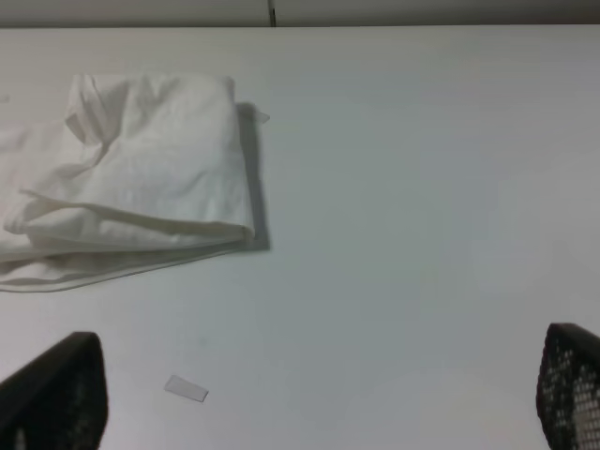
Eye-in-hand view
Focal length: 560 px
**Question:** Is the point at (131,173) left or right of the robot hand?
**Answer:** Left

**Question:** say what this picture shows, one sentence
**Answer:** A folded white cloth lies on a mostly empty pale tabletop, with dark gripper fingers at the bottom corners.

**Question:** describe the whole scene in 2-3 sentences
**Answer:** The view looks down on a smooth, pale surface with a loosely folded white fabric item at the upper left, running off the left edge. A small grey rectangular patch sits on the surface below it, and the right side is bare. Dark gripper fingers show at both bottom corners, and a dark strip runs along the top beyond the surface's edge.

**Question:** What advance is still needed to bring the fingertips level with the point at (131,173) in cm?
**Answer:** 34.4cm

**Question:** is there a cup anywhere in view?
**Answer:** No, there's no cup in view.

